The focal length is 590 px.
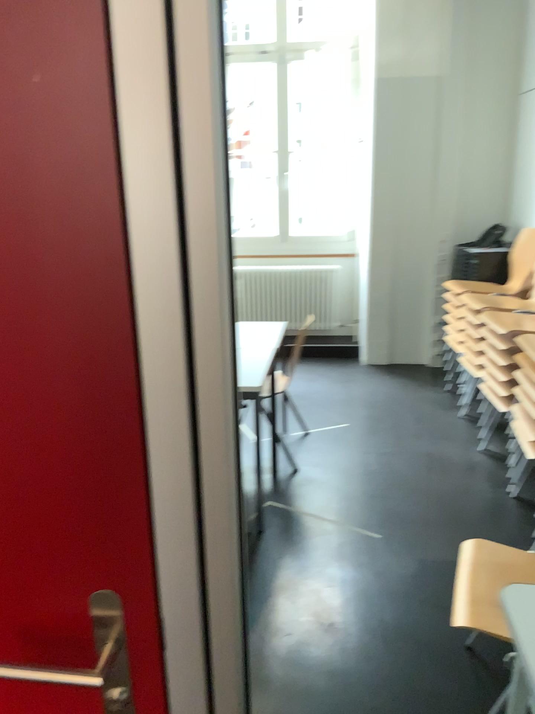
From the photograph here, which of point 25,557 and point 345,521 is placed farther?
point 345,521

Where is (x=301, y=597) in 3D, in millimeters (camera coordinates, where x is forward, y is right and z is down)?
(2348, 137, 978)

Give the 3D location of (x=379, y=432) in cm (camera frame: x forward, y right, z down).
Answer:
(231, 44, 32)

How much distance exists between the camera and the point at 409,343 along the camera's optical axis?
7.48 feet

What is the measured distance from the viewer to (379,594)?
7.73ft

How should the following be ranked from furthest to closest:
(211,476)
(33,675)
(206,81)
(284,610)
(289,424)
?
(284,610) → (289,424) → (33,675) → (211,476) → (206,81)

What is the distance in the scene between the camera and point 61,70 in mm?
552

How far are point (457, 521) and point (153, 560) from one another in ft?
7.24

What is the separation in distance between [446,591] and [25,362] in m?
2.18

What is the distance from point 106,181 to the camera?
57 centimetres

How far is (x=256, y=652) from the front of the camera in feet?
6.89

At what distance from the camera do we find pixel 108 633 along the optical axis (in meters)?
0.70

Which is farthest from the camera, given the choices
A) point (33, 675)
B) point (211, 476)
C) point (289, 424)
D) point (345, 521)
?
point (345, 521)

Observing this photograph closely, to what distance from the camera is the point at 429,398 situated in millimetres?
2285

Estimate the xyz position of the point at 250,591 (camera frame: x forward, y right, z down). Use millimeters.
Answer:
(2344, -61, 954)

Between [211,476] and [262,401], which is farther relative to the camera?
[262,401]

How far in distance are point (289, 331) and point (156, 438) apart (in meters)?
0.98

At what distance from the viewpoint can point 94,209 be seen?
22.9 inches

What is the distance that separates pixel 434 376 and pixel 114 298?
1860 mm

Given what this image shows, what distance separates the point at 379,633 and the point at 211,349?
6.28 feet

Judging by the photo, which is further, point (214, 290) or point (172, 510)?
point (172, 510)

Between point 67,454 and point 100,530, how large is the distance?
10 cm

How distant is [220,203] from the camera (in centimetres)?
56
